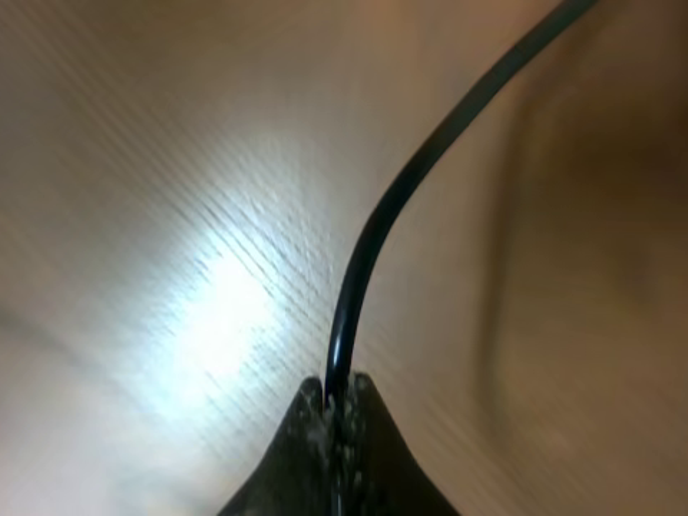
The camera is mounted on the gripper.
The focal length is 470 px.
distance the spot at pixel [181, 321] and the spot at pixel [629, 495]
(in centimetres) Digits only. 18
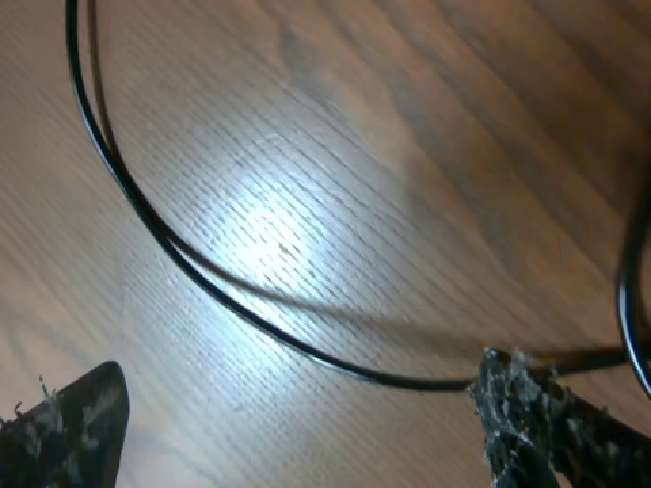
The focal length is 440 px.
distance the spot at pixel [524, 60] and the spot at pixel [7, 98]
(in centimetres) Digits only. 22
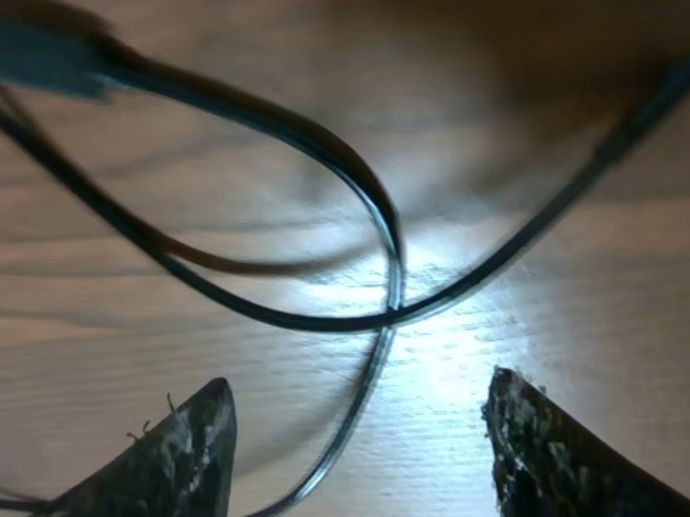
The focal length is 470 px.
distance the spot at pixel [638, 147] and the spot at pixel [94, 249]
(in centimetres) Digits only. 15
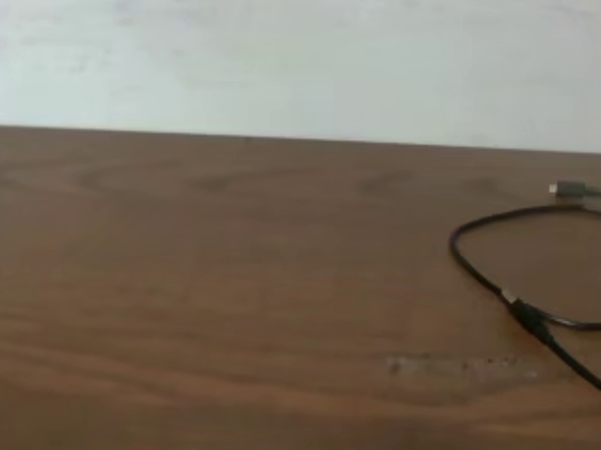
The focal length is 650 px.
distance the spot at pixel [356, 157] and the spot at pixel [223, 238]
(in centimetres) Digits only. 18
